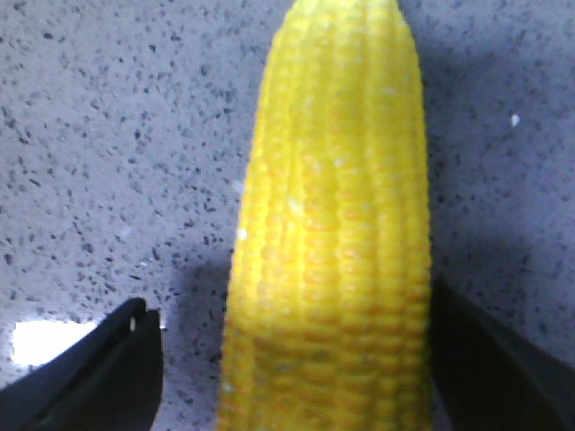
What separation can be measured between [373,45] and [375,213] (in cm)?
4.0

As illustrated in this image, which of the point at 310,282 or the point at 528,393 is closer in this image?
the point at 528,393

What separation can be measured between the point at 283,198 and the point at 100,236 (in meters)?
0.07

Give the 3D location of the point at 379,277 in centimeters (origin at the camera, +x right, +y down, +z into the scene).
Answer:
(2.0, 1.3, 10.0)

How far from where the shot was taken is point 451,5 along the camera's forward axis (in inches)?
5.77

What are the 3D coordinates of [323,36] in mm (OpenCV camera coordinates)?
(9, -43, 109)

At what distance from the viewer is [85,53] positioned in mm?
146

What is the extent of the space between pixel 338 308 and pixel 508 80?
0.318ft

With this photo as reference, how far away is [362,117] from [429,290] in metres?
0.04

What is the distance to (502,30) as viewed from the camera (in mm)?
146

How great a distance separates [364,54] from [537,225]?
8.0cm

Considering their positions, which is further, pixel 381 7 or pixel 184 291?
pixel 184 291

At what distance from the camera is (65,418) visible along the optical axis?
0.238 ft

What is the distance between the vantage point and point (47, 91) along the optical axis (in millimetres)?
145

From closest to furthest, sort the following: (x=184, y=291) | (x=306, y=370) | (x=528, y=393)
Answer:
(x=528, y=393), (x=306, y=370), (x=184, y=291)

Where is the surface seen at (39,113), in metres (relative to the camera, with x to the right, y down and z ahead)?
(-0.078, -0.032, 0.145)

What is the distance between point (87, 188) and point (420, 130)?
10.1 centimetres

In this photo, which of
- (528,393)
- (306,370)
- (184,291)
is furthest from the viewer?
(184,291)

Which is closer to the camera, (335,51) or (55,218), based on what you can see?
(335,51)

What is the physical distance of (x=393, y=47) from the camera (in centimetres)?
10.9

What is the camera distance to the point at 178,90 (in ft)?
0.48

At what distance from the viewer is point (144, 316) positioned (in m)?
0.10

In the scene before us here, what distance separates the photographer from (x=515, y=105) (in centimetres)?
14.5
